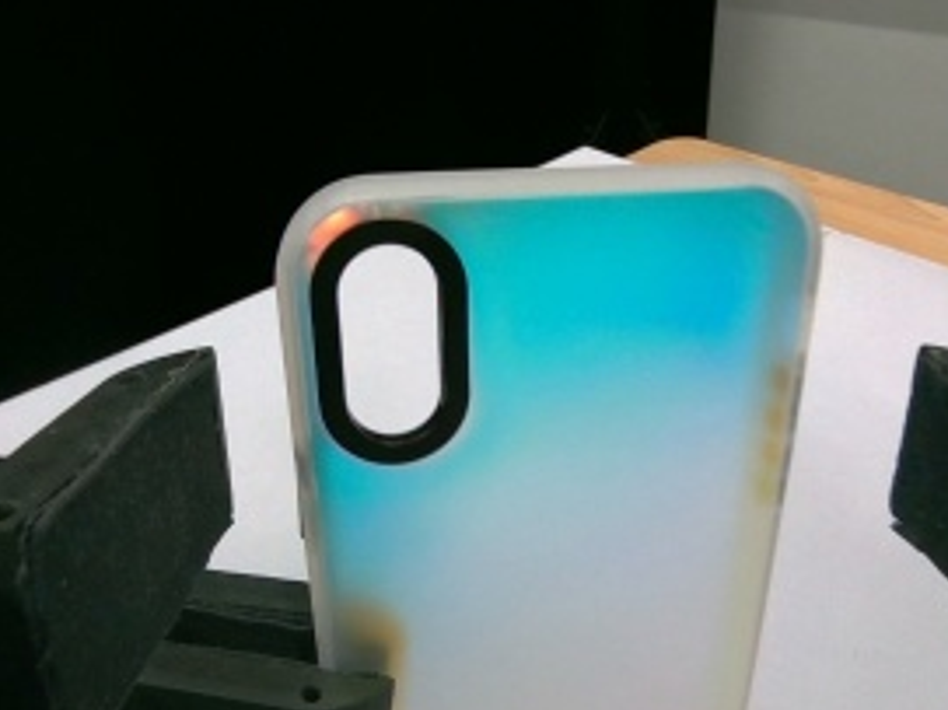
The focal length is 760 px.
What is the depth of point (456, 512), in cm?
10.1
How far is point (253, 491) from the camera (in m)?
0.307
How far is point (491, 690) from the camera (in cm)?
11.3
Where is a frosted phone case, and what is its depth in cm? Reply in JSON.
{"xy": [540, 533], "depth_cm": 10.4}
